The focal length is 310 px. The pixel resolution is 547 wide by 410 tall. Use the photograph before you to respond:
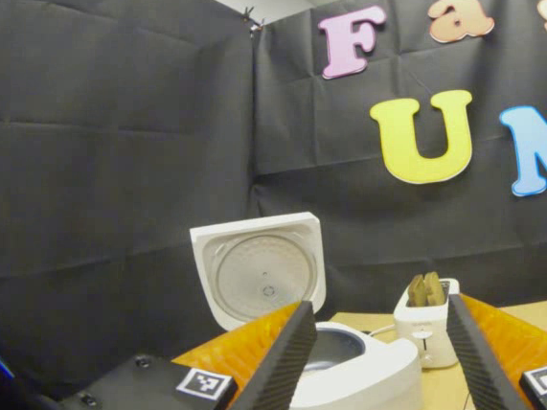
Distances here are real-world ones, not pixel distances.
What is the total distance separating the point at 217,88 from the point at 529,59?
4.008 feet

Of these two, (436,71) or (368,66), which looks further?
(368,66)

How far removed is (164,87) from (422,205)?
1038 mm

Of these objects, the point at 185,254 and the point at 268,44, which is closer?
the point at 185,254

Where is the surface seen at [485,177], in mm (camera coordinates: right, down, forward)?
(636, -84, 763)

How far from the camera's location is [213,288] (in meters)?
0.559

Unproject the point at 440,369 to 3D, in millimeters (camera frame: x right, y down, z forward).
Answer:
(325, 441, 527)

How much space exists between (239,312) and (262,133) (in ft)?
3.064

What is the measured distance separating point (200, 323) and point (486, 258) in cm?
99.4

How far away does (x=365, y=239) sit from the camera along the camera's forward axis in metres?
1.011

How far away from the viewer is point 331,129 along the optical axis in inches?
42.89

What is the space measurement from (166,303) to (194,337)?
174 mm

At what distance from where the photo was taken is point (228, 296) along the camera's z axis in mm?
575

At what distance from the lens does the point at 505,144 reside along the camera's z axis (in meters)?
0.715

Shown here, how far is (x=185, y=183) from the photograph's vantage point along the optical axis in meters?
1.076

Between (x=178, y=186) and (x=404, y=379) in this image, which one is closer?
(x=404, y=379)

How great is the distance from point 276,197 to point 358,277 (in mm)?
479

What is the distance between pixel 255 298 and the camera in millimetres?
597

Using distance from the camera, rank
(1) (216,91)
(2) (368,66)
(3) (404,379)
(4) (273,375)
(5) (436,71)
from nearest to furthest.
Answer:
(4) (273,375) → (3) (404,379) → (5) (436,71) → (2) (368,66) → (1) (216,91)

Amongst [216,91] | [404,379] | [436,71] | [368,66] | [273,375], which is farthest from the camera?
[216,91]

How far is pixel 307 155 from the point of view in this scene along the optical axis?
1.154 m

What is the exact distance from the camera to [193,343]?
0.977 metres

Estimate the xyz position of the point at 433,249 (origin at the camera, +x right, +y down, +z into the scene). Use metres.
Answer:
(0.496, 0.175, 0.869)
